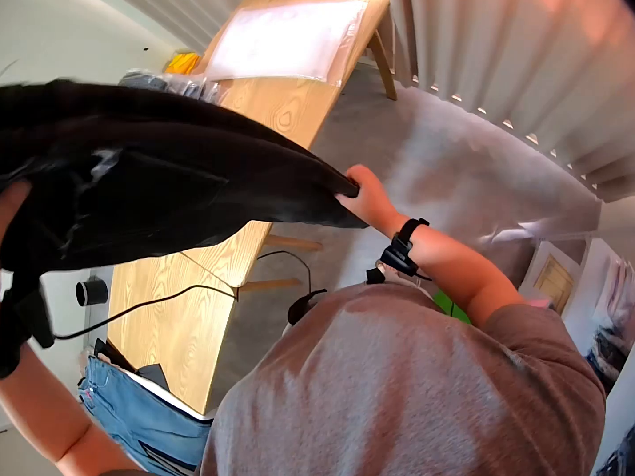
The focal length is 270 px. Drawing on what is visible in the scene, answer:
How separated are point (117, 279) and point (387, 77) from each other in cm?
150.6

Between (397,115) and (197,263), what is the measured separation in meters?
1.192

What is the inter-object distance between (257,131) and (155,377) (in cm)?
99.8

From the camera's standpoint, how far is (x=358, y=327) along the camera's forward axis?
231mm

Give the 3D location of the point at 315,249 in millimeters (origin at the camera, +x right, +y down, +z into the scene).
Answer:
(-12, 61, 1427)

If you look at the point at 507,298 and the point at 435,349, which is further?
the point at 507,298

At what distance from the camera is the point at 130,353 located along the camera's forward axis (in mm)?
831

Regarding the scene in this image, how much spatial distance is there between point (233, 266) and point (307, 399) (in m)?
0.570

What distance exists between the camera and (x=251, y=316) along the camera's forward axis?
4.811 feet

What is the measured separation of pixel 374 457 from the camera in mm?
124

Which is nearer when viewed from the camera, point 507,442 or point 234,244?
point 507,442

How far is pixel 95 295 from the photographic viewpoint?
1795mm

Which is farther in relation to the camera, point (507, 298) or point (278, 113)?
point (278, 113)

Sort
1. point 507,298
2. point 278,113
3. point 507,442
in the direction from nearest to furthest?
point 507,442 < point 507,298 < point 278,113

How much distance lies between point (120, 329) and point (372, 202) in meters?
1.072

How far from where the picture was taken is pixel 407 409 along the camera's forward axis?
0.497 ft

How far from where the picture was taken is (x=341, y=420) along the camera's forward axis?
0.162 metres

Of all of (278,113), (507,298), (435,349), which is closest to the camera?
(435,349)

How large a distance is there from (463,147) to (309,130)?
999 millimetres

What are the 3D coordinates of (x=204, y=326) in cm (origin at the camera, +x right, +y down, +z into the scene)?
(-33.8, 26.1, 73.8)

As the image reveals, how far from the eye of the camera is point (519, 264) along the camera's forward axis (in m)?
0.993

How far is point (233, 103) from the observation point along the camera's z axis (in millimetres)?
718

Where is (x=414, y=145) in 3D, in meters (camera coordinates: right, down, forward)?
(0.503, -0.480, 1.293)
